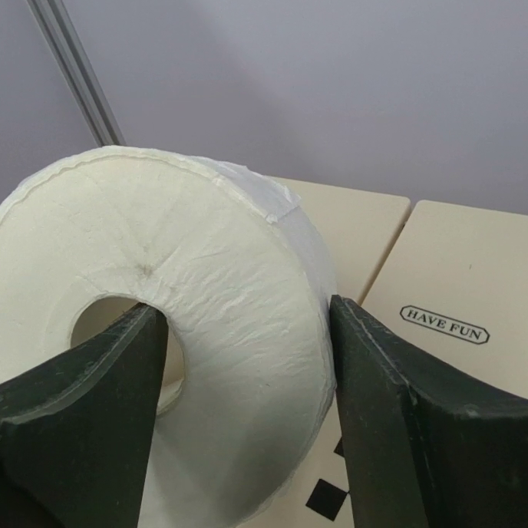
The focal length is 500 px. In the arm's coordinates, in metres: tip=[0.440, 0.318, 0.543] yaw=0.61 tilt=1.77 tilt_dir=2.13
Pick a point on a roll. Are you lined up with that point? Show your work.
Roll: pixel (165, 229)
Going straight down, the gripper lands at: (243, 306)
Error right in the picture ≈ -0.012 m
Error up in the picture ≈ -0.003 m
Picture right, in the arm's axes = (cos(yaw), sin(yaw)) = (cos(0.61), sin(0.61)) = (0.820, 0.573)
Picture up, in the arm's axes = (-sin(yaw), cos(yaw)) = (-0.573, 0.820)
Move = error right * picture right + error up * picture up = -0.012 * (0.820, 0.573) + (-0.003) * (-0.573, 0.820) = (-0.008, -0.009) m
Target = tip + move = (0.440, 0.318) + (-0.008, -0.009) = (0.432, 0.309) m
Distance to move = sqrt((-0.008)^2 + (-0.009)^2) = 0.012 m
Lined up (within 0.02 m)? 0.012 < 0.02, so yes
